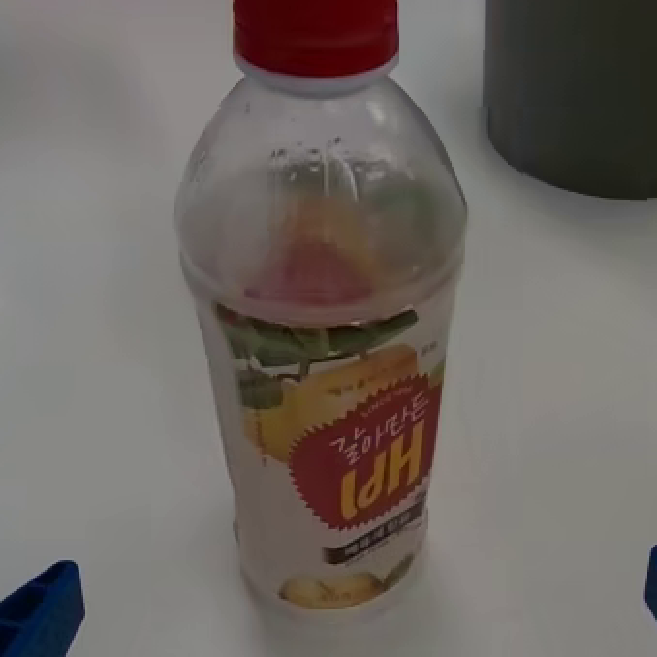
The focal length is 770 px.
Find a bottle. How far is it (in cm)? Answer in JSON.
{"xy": [320, 241], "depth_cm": 14.9}
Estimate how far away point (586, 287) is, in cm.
38.4
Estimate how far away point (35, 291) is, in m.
0.373
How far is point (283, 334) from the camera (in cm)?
16.1
